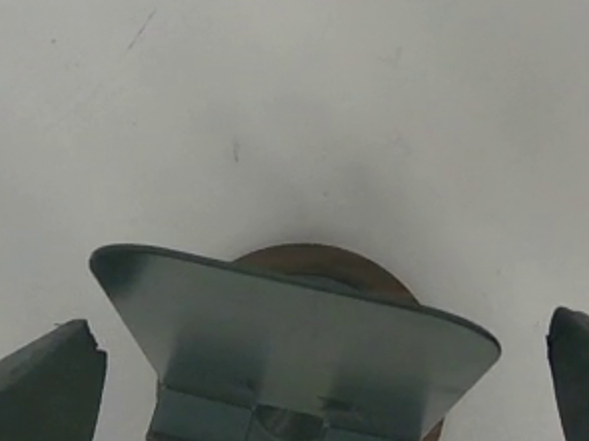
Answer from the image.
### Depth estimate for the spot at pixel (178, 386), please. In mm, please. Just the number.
198

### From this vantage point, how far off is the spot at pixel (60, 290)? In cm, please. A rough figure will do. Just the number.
27

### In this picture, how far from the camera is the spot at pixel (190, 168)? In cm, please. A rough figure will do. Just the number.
27

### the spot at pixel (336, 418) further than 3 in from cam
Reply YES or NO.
YES

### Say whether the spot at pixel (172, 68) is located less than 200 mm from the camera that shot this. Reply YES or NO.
NO

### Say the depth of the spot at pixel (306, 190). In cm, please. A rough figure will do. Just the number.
27

